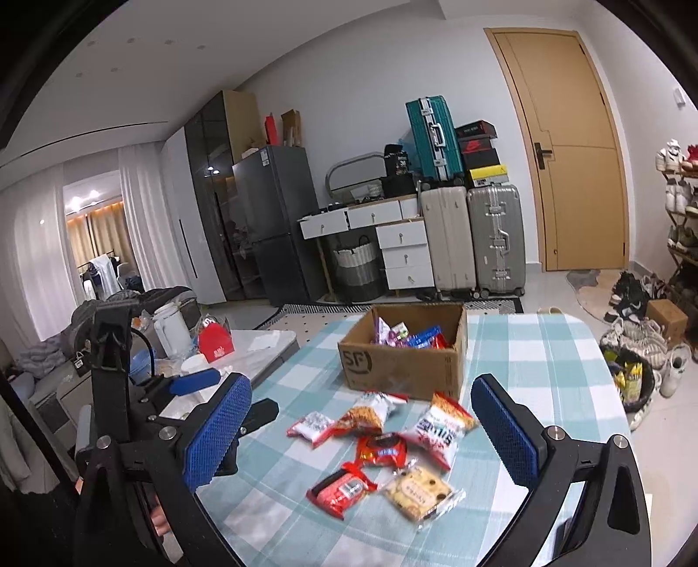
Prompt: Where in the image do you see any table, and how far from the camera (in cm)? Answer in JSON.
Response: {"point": [545, 380], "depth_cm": 35}

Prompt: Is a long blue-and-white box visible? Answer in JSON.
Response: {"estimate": false}

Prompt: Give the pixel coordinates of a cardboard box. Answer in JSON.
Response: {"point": [406, 371]}

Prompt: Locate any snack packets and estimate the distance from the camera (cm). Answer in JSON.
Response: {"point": [380, 449], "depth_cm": 30}

